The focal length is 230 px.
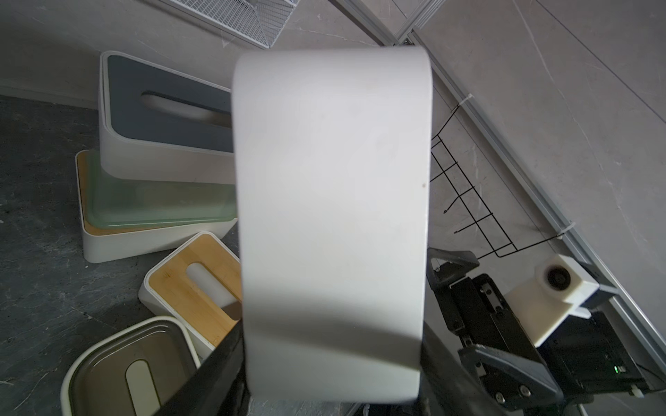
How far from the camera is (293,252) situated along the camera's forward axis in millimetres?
71

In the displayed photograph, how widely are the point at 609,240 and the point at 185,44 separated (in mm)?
950

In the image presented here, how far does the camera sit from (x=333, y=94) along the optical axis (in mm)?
63

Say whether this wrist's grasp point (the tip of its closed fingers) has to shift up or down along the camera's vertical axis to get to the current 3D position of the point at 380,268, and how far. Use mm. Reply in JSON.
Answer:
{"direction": "up", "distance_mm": 30}

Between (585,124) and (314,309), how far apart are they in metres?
0.707

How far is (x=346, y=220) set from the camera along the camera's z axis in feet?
0.226

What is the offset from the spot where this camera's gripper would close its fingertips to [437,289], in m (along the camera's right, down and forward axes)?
(0.136, 0.060, 0.207)

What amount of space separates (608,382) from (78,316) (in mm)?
618

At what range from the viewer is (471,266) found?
11.20 inches

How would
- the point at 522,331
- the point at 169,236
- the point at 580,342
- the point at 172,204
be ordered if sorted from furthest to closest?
the point at 169,236, the point at 172,204, the point at 580,342, the point at 522,331

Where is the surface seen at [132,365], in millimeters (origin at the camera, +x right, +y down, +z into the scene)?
(-238, 186, 277)

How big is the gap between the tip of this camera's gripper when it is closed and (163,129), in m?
0.265

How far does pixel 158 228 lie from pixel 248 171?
35.8 centimetres

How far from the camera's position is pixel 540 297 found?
229mm

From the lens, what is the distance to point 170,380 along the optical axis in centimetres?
29.1

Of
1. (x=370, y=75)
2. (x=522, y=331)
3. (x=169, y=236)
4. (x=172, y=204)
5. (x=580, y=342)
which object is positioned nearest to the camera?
(x=370, y=75)

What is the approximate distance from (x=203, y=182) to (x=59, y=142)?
12.11 inches

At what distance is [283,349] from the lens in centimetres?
7.7

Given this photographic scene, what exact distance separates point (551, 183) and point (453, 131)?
0.249 metres

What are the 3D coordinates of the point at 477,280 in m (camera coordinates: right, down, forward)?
(0.175, 0.093, 0.283)

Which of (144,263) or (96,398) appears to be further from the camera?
(144,263)

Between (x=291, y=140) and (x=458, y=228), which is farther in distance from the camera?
(x=458, y=228)

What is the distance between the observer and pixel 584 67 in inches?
19.21

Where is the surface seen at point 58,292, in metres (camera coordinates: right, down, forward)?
(-0.367, 0.118, 0.311)

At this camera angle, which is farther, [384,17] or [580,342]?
[384,17]

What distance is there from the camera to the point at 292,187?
67 mm

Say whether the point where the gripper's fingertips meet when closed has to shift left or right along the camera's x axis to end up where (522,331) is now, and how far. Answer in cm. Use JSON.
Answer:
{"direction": "right", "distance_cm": 18.0}
